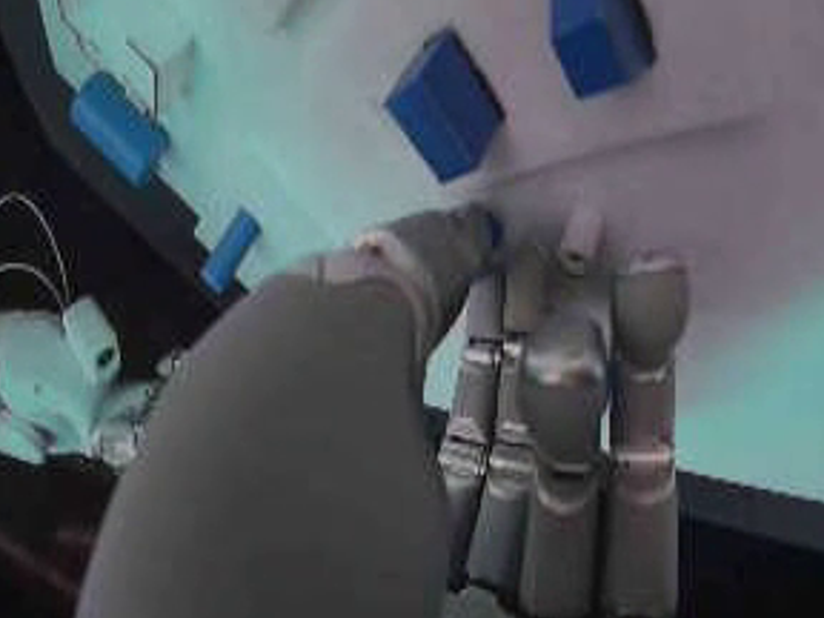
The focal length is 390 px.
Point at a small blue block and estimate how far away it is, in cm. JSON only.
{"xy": [442, 101], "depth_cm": 7.5}
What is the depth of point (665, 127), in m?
0.06
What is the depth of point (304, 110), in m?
0.13
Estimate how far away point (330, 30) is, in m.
0.10
